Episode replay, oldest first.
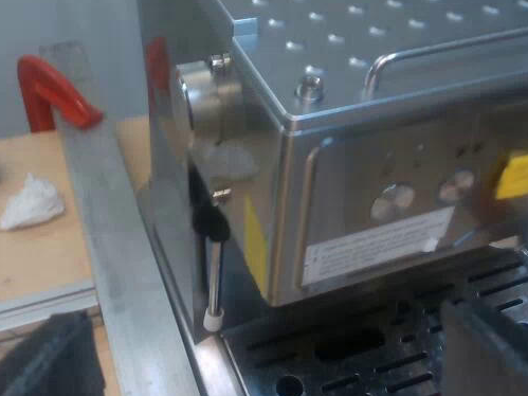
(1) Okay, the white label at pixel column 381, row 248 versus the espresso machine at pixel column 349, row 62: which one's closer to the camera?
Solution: the espresso machine
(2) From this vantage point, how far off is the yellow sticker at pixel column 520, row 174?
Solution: about 26.8cm
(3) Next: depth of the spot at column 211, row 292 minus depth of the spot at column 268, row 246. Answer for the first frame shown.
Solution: about 16.0cm
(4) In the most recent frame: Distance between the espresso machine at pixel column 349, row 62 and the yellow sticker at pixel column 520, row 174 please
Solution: about 9.0cm
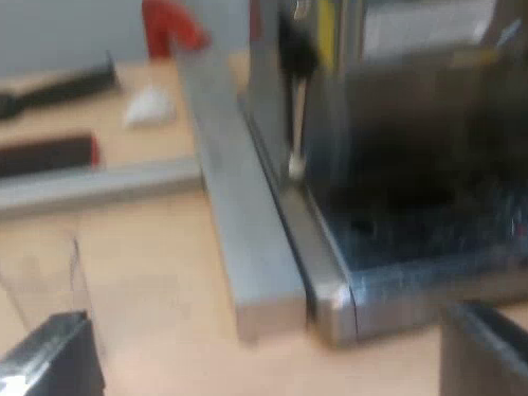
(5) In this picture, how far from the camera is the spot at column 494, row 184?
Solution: about 52.3cm
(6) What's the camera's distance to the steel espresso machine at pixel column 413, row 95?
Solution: about 51.8cm
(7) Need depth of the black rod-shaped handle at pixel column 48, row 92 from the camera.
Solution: about 72.3cm
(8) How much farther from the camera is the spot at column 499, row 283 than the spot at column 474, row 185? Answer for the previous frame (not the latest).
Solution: about 24.8cm
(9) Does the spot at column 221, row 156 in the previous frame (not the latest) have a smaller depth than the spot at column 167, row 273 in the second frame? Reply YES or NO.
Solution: YES
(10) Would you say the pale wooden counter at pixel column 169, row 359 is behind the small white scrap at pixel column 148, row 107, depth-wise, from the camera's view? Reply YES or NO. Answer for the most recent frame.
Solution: NO
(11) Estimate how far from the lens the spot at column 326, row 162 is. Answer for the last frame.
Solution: about 52.2cm
